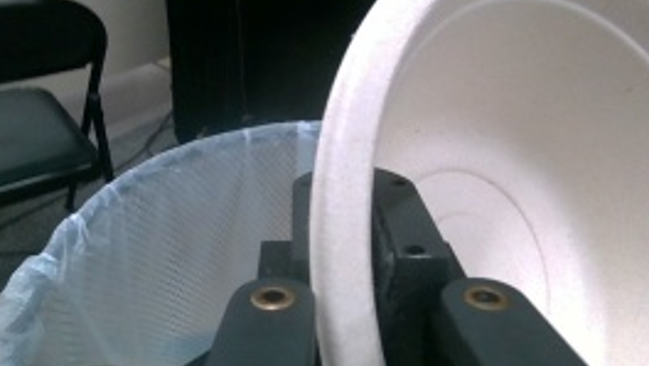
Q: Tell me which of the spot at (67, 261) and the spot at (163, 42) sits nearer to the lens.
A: spot at (67, 261)
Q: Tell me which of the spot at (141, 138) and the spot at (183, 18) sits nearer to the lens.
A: spot at (183, 18)
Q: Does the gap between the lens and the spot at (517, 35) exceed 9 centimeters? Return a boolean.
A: true
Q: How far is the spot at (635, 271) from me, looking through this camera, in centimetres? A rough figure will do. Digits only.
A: 19
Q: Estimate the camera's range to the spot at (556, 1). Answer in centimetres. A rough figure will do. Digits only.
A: 17
